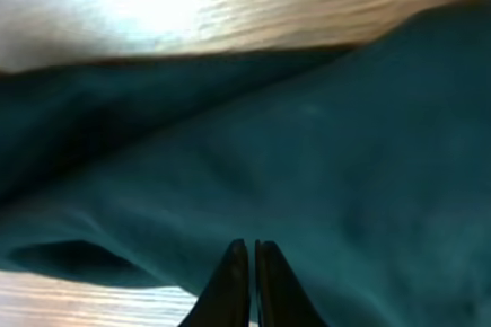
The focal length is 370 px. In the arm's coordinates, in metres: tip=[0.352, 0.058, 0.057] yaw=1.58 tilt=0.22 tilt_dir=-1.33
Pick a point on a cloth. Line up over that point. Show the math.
Cloth: pixel (354, 147)
Where the gripper would land: (291, 147)
Offset right in the image ≈ 0.023 m
Offset up in the image ≈ 0.004 m
Image right, in the arm's axes = (cos(yaw), sin(yaw)) = (cos(1.58), sin(1.58)) = (-0.009, 1.000)
Image up, in the arm's axes = (-sin(yaw), cos(yaw)) = (-1.000, -0.009)
Move = offset right · image right + offset up · image up = 0.023 · (-0.009, 1.000) + 0.004 · (-1.000, -0.009) = (-0.004, 0.023) m
New position = tip + move = (0.352, 0.058) + (-0.004, 0.023) = (0.348, 0.081) m
Distance to move = √((-0.004)² + 0.023²) = 0.023 m
Lined up already (within 0.02 m)? 0.023 ≥ 0.02, so no
